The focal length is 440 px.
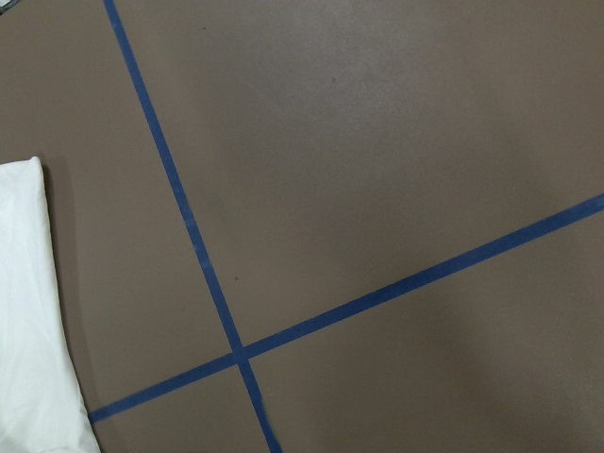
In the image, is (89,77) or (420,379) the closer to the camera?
(420,379)

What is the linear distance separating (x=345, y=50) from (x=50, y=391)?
383mm

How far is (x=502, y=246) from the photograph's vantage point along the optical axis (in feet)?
0.99

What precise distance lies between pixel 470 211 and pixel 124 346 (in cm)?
30.2

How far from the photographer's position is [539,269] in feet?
0.97

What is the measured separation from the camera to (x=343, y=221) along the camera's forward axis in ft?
1.09

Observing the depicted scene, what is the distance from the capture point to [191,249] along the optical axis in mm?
364

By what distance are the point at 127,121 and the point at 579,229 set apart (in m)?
0.37

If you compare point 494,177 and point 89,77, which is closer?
point 494,177

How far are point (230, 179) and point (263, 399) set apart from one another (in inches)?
6.94

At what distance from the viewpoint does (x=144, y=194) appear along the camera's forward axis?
379mm

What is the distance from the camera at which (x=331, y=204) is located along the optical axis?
1.099ft

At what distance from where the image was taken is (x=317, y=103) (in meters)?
0.34

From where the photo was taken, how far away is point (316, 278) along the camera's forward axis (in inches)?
13.14

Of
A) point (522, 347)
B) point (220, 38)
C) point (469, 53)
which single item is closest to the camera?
point (522, 347)

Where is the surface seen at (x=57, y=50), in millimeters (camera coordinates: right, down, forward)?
(-236, -168, 417)

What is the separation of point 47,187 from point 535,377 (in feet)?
1.42

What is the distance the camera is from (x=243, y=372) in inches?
13.55

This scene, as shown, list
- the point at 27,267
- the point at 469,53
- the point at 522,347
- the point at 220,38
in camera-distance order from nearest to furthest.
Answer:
the point at 522,347 < the point at 469,53 < the point at 220,38 < the point at 27,267

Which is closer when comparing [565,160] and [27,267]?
[565,160]

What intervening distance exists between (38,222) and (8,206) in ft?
0.14

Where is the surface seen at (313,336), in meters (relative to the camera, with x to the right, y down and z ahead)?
(0.008, 0.085, 0.331)

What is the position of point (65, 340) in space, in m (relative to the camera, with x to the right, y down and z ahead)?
(-0.212, 0.103, 0.388)
